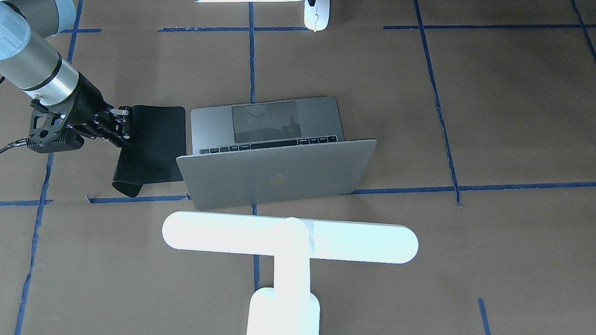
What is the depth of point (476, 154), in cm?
89.0
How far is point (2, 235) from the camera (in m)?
0.784
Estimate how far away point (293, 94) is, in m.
0.930
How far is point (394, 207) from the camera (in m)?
0.840
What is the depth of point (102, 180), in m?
0.837
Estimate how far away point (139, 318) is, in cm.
73.6
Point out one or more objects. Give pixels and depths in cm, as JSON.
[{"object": "grey laptop", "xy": [291, 151], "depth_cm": 65.5}]
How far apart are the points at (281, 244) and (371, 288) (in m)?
0.383
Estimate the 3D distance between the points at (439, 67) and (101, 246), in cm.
79.6
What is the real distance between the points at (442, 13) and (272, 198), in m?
0.625
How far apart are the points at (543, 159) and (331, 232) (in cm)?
64.9
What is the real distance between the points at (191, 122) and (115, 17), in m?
0.336
